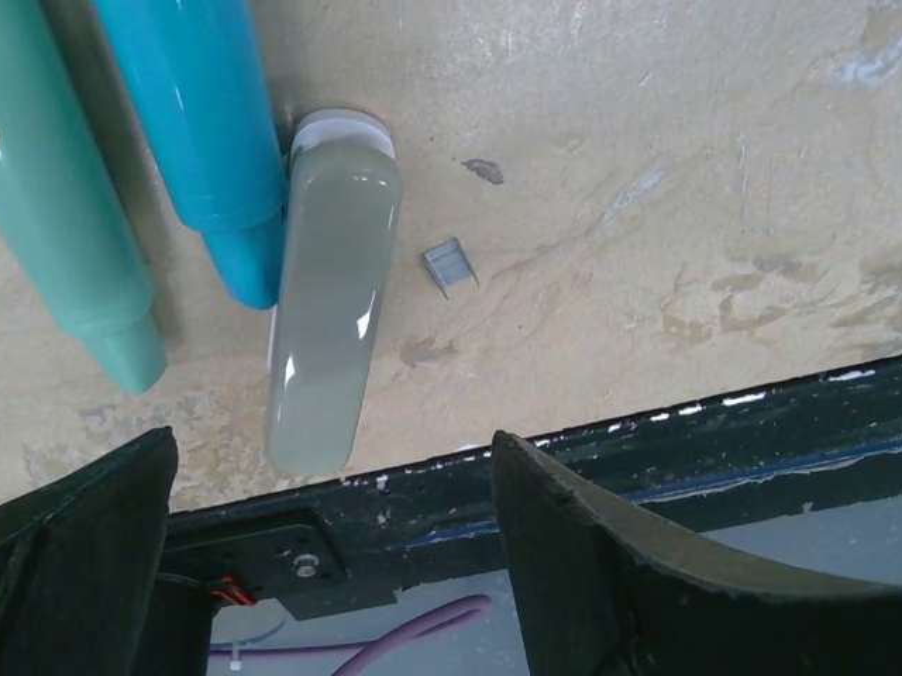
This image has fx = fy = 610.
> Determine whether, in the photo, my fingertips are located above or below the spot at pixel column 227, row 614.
above
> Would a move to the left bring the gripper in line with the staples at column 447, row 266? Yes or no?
no
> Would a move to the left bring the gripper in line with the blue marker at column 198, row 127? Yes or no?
yes
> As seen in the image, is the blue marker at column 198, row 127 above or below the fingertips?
above
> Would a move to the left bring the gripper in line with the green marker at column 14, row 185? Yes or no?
yes
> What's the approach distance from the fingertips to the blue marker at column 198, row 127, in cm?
5.0 cm
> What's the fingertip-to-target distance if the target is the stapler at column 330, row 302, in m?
0.038 m
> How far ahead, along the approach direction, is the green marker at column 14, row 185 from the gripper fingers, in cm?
4.7 cm
